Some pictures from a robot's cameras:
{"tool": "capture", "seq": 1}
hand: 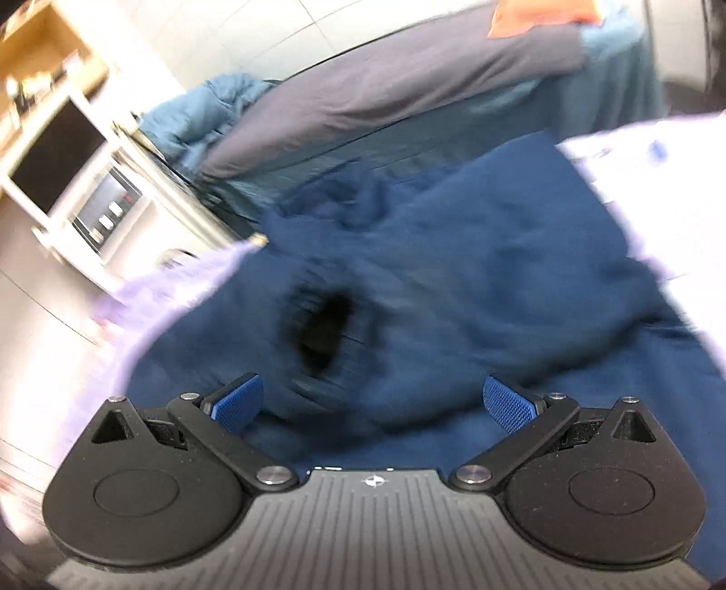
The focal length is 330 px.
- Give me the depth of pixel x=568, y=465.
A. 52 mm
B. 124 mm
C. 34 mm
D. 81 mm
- A.
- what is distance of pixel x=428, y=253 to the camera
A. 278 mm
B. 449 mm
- A.
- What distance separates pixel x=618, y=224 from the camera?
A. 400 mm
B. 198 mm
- B.
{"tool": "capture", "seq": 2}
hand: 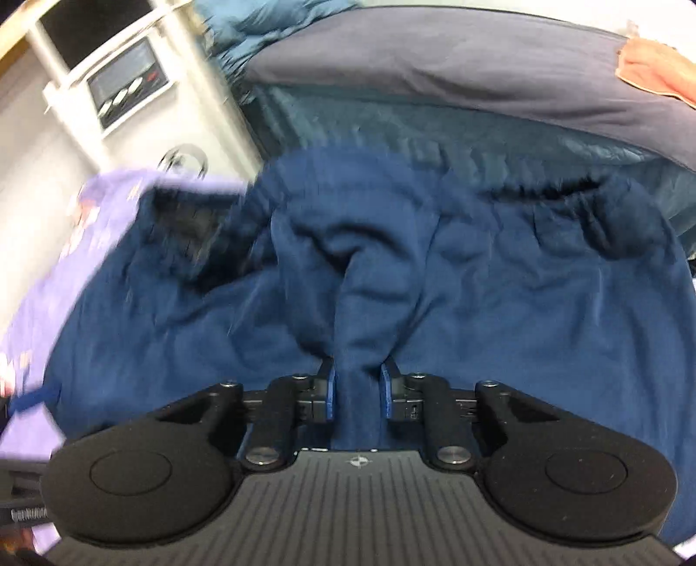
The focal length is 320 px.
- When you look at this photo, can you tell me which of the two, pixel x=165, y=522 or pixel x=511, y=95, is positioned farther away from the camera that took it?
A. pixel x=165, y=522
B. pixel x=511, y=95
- B.
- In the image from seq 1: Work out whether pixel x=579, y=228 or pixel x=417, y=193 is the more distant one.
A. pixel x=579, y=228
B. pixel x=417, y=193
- B.
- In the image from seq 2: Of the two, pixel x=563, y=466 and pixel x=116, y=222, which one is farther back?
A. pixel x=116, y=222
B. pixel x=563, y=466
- A.
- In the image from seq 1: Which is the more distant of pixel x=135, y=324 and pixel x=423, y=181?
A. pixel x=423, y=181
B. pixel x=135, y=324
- B.
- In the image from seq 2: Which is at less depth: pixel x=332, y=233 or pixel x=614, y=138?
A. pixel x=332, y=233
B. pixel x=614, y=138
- A.
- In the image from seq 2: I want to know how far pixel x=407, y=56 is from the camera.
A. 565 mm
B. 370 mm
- A.
